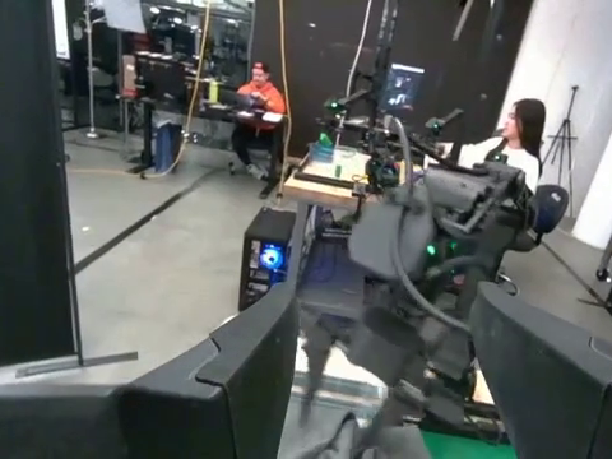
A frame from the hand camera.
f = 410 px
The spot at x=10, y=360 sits 1700 mm from the camera.
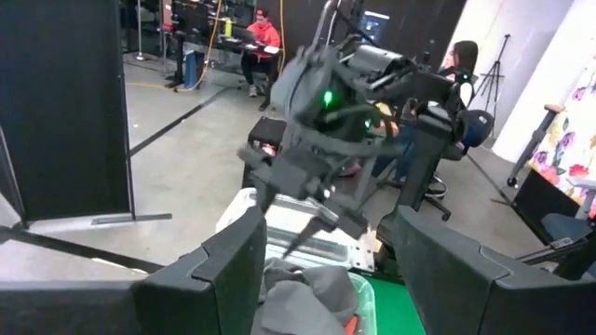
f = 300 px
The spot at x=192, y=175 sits 2360 mm from the camera.
